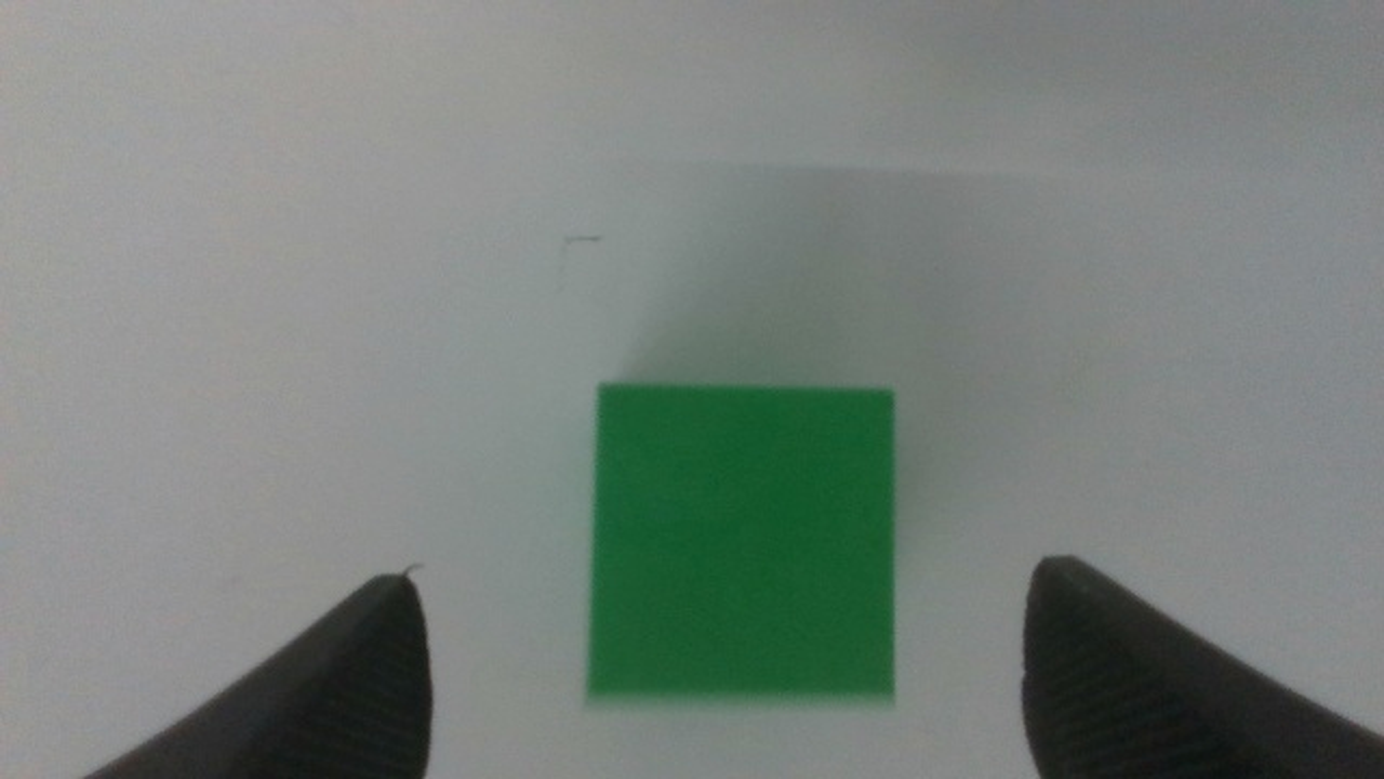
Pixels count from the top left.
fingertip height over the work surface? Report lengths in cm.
8.5 cm

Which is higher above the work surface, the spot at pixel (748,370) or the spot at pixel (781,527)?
The spot at pixel (781,527)

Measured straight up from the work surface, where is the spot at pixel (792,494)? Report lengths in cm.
5.4 cm

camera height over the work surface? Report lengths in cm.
20.5 cm

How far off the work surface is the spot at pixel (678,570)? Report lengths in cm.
5.4 cm

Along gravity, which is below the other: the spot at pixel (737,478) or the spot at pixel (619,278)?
The spot at pixel (619,278)

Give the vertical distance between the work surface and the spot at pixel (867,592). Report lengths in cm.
5.3 cm

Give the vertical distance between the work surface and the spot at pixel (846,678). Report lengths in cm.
5.4 cm

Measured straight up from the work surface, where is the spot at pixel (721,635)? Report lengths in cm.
5.4 cm

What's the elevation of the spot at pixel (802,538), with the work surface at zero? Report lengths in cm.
5.4 cm

